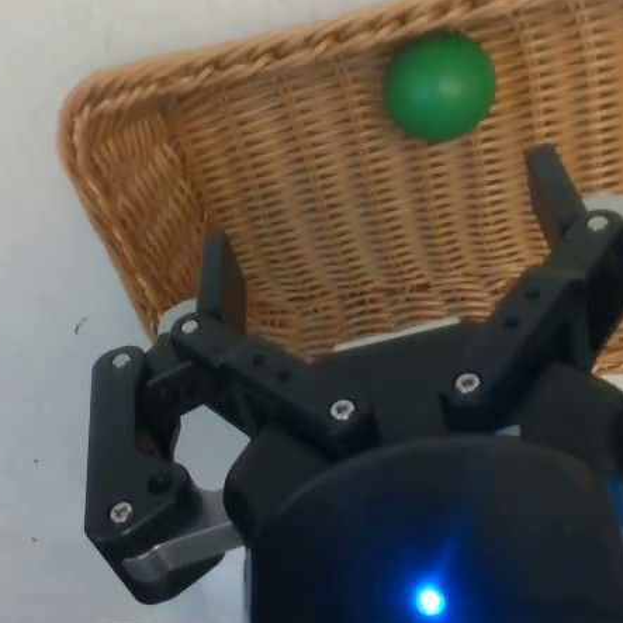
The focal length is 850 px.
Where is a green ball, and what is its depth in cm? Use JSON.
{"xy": [440, 83], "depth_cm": 33.2}
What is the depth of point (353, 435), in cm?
13.3
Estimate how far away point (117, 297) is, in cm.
48.5
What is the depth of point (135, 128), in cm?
38.1
